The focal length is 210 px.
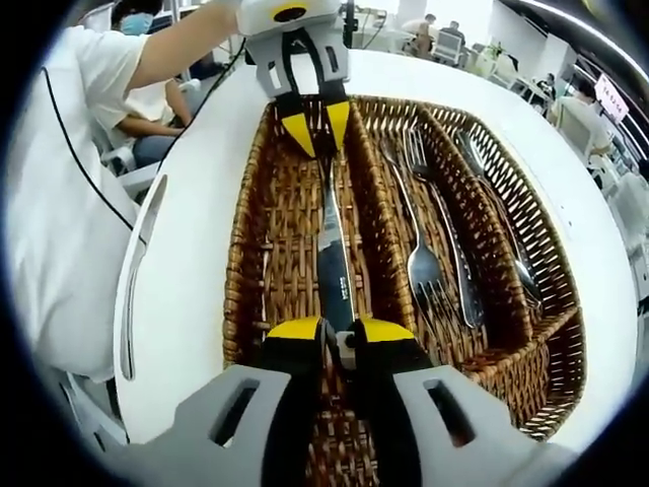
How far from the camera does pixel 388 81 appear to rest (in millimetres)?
356

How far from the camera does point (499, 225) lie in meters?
0.12

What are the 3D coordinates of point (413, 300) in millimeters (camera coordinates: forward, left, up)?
(134, -53, -49)

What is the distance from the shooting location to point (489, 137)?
7.37 inches

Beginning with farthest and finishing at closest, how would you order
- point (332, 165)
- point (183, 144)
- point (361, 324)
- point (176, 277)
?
point (183, 144), point (332, 165), point (176, 277), point (361, 324)

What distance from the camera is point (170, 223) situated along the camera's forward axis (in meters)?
0.16

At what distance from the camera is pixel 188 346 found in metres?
0.11

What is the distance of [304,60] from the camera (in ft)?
1.41

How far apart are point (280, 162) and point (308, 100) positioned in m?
0.07

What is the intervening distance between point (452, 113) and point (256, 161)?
225 millimetres

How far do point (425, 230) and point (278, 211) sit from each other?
119 millimetres

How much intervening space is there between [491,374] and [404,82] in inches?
19.04

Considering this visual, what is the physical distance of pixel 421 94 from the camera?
331 millimetres

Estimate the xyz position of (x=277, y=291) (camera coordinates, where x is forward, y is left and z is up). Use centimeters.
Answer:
(13.5, 3.8, -4.2)

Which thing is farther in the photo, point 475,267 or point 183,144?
point 183,144

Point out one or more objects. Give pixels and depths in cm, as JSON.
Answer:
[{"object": "round white table", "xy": [194, 253], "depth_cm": 15.1}]

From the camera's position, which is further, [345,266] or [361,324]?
[345,266]

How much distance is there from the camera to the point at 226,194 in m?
0.18
